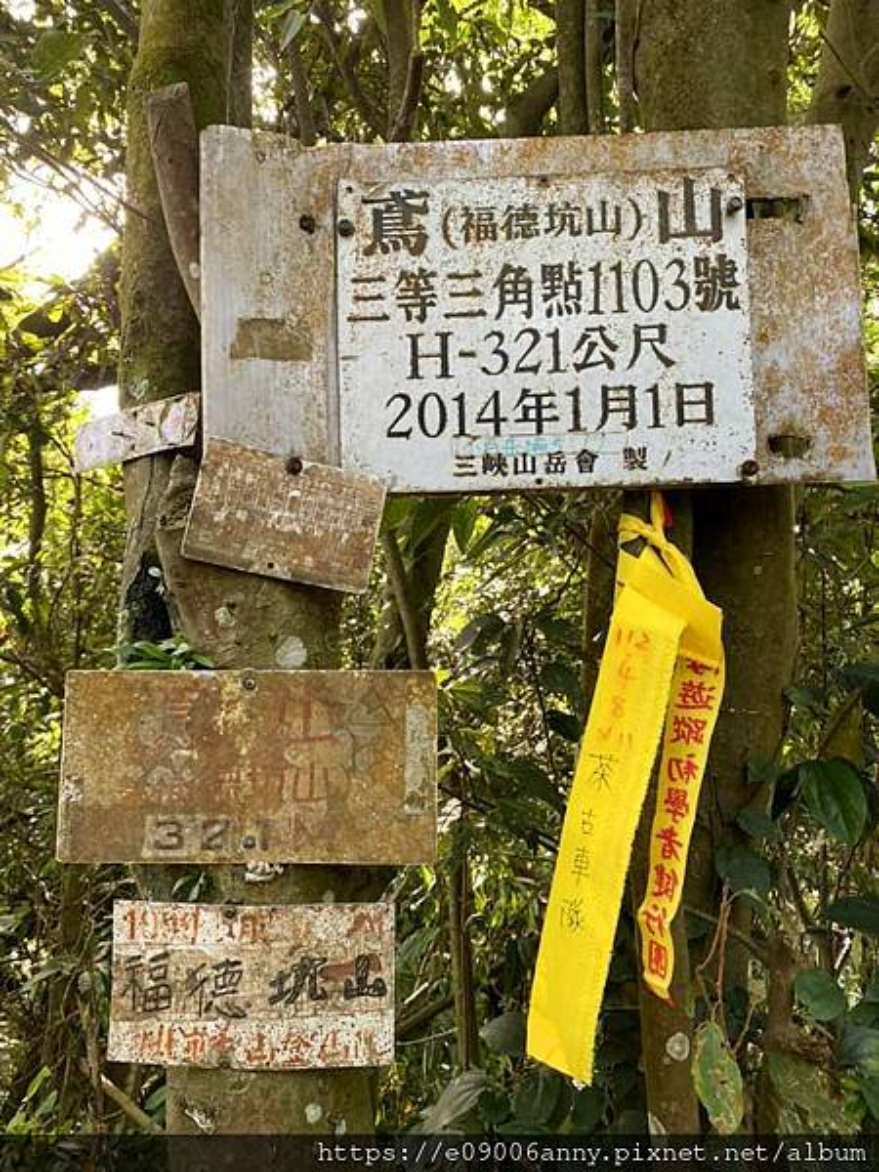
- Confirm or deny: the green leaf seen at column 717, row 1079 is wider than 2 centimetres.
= yes
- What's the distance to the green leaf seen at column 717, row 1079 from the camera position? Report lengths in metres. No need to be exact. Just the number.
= 1.10
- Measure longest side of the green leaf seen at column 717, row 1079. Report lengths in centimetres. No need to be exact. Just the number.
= 8
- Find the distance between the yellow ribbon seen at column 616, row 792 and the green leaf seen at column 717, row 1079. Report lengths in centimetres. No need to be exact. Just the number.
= 20
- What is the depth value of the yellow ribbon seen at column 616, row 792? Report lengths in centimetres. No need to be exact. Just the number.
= 115
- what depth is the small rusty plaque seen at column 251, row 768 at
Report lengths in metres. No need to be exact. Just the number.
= 1.15
